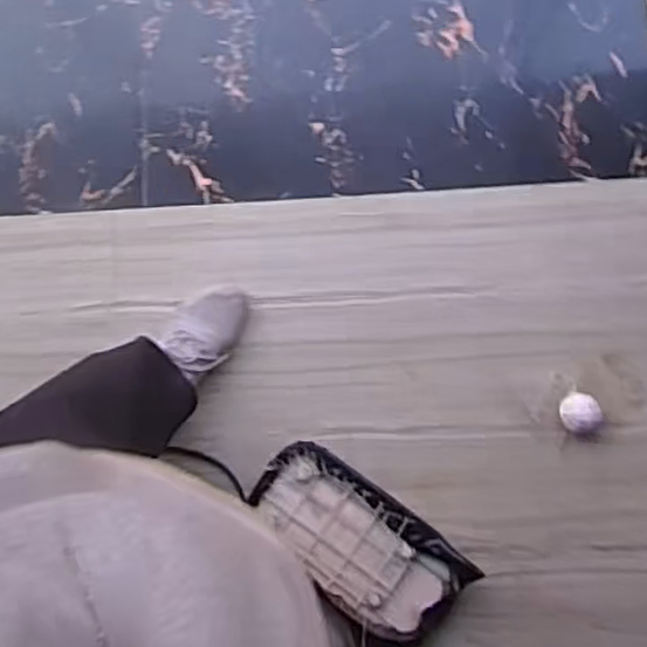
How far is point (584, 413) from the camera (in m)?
1.131
